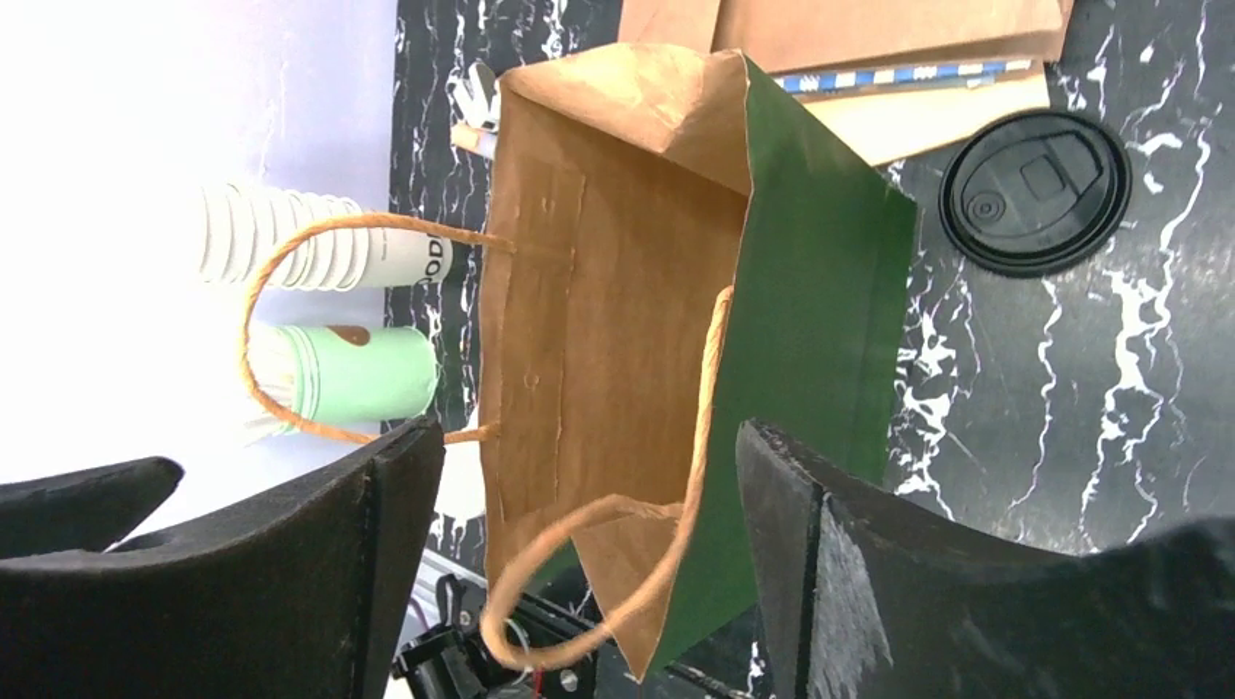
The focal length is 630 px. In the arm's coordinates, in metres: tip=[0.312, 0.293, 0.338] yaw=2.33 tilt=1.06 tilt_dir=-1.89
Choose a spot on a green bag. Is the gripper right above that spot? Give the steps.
Green bag: at (679, 188)
Spot straight below the gripper: (923, 383)
Error right in the picture ≈ -0.093 m
Error up in the picture ≈ 0.110 m
Picture right, in the arm's axes = (cos(yaw), sin(yaw)) = (cos(2.33), sin(2.33)) = (-0.688, 0.725)
Picture up, in the arm's axes = (-sin(yaw), cos(yaw)) = (-0.725, -0.688)
Move = error right * picture right + error up * picture up = -0.093 * (-0.688, 0.725) + 0.110 * (-0.725, -0.688) = (-0.016, -0.143) m
Goal = tip + move = (0.312, 0.293) + (-0.016, -0.143) = (0.296, 0.150) m
Distance to move = sqrt((-0.016)^2 + (-0.143)^2) = 0.144 m
Lined up (within 0.02 m)? 0.144 >= 0.02, so no
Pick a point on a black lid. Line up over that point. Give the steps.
Black lid: at (1036, 190)
Spot straight below the gripper: (923, 383)
Error right in the picture ≈ 0.065 m
Error up in the picture ≈ 0.105 m
Picture right, in the arm's axes = (cos(yaw), sin(yaw)) = (cos(2.33), sin(2.33)) = (-0.688, 0.725)
Picture up, in the arm's axes = (-sin(yaw), cos(yaw)) = (-0.725, -0.688)
Move = error right * picture right + error up * picture up = 0.065 * (-0.688, 0.725) + 0.105 * (-0.725, -0.688) = (-0.121, -0.025) m
Goal = tip + move = (0.312, 0.293) + (-0.121, -0.025) = (0.191, 0.268) m
Distance to move = sqrt((-0.121)^2 + (-0.025)^2) = 0.124 m
Already lined up (within 0.02 m)? 0.124 >= 0.02, so no
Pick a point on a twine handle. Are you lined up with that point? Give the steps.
Twine handle: at (559, 656)
Spot straight below the gripper: (923, 383)
Error right in the picture ≈ -0.200 m
Error up in the picture ≈ -0.186 m
Picture right, in the arm's axes = (cos(yaw), sin(yaw)) = (cos(2.33), sin(2.33)) = (-0.688, 0.725)
Picture up, in the arm's axes = (-sin(yaw), cos(yaw)) = (-0.725, -0.688)
Move = error right * picture right + error up * picture up = -0.200 * (-0.688, 0.725) + (-0.186) * (-0.725, -0.688) = (0.272, -0.017) m
Goal = tip + move = (0.312, 0.293) + (0.272, -0.017) = (0.584, 0.276) m
Distance to move = sqrt(0.272^2 + (-0.017)^2) = 0.273 m
Lined up (within 0.02 m)? 0.273 >= 0.02, so no
